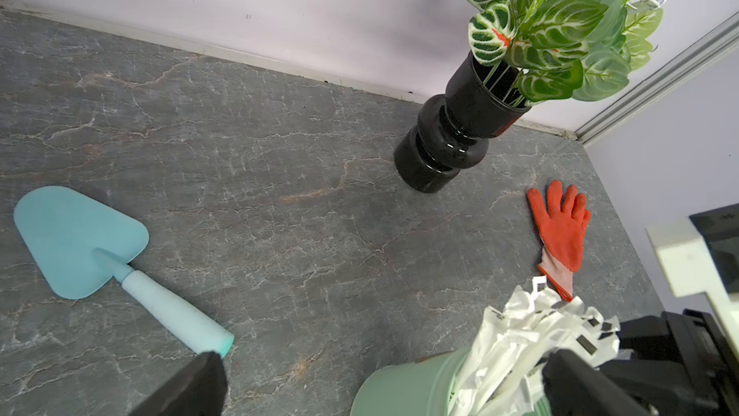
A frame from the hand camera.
Which direction, left or right, must x grow across the image so that the teal trowel gets a smaller x than the black vase? -> Right.
Which way would you flick the teal trowel, left or right from the camera's view, to widen its gap to the black vase? -> Left.
If depth is the z coordinate along the optical axis, pointing away from the lens, is the depth of the black vase higher than that of the mint-green cup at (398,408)? -> Yes.
After applying np.flipud to the image, which would appear lower, the teal trowel or the black vase? -> The black vase.
